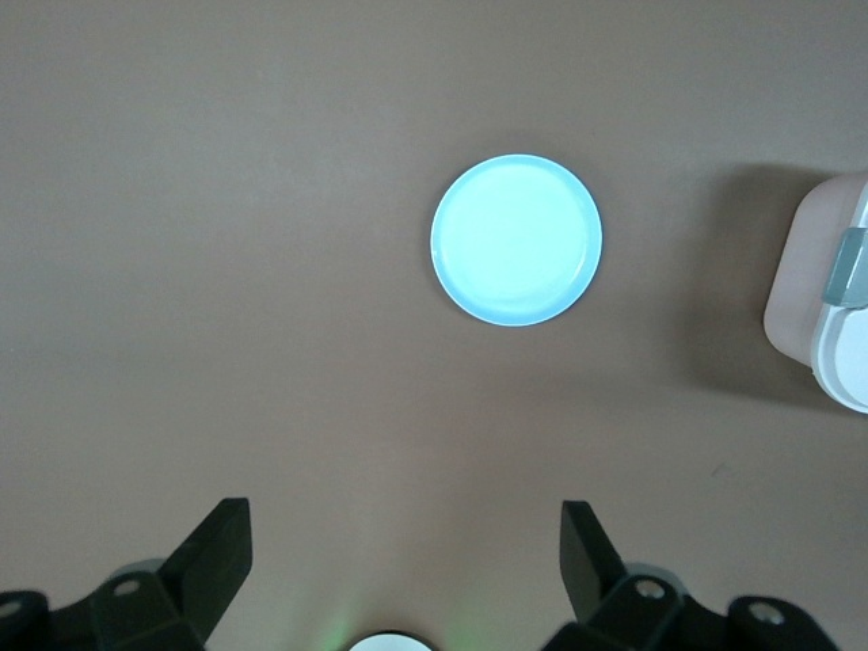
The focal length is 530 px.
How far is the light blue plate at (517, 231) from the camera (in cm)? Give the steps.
Actual size ≈ 18.6 cm
Edges: (516, 155), (516, 326)
Size in the image = 326 − 155 = 171 px
Distance = focal length × actual size ÷ size in the image = 530 × 18.6 ÷ 171 = 57.6 cm
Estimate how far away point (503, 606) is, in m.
0.687
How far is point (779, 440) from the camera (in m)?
0.619
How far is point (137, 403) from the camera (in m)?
0.662
